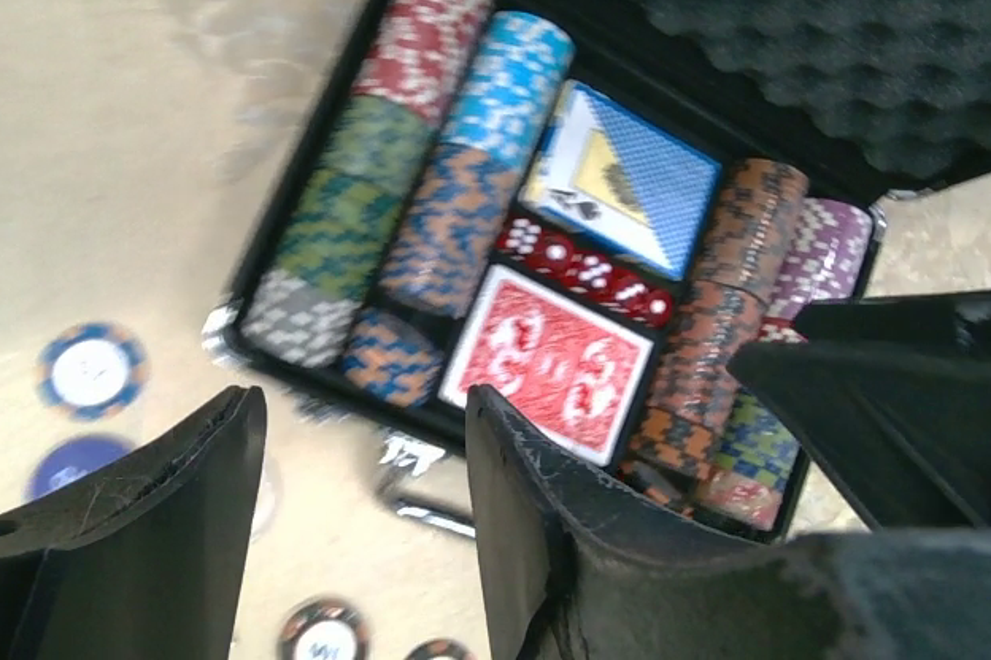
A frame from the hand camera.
Suppose you drive the end effector forward by 7 centimetres. Would you still come up short of the red-backed card deck?
a) Yes b) No
-> a
What's the approach-axis offset to the case lid from the fingertips?
a) 19.3 centimetres b) 12.5 centimetres
-> a
